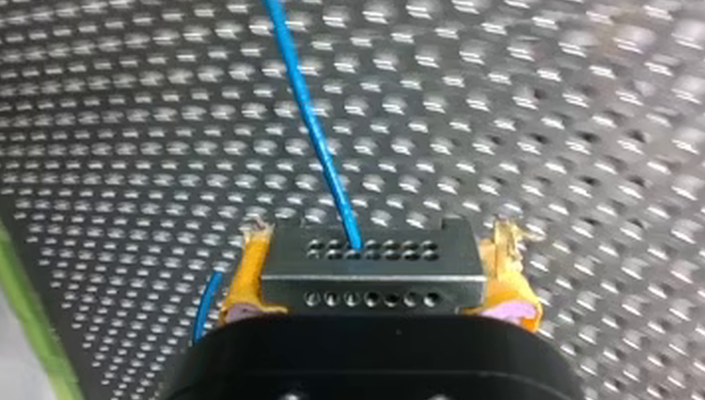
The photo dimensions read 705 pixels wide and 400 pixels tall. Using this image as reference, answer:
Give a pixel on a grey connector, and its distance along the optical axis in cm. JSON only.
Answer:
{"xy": [367, 272], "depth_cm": 11.4}

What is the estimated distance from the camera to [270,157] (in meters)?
0.32

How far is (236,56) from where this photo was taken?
0.30 meters

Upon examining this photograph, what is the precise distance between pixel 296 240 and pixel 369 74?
0.17m

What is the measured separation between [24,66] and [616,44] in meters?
0.33

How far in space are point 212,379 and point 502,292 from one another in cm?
6.1

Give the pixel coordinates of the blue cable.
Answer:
[311, 123]

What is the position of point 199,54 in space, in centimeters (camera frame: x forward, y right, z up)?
(31.0, -7.9, 7.5)

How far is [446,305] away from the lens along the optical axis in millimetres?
114

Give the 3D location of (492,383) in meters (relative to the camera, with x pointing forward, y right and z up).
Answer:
(0.073, 0.017, -0.023)

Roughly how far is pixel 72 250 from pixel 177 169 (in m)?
0.14

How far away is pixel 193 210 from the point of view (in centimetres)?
36.7

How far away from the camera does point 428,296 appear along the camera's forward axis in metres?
0.11

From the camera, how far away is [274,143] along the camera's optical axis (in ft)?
1.05

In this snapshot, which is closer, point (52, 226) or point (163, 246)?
point (163, 246)

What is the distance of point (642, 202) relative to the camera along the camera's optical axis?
251 mm

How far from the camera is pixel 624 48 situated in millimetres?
226

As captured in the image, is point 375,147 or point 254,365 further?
point 375,147

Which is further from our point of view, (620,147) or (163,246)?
(163,246)
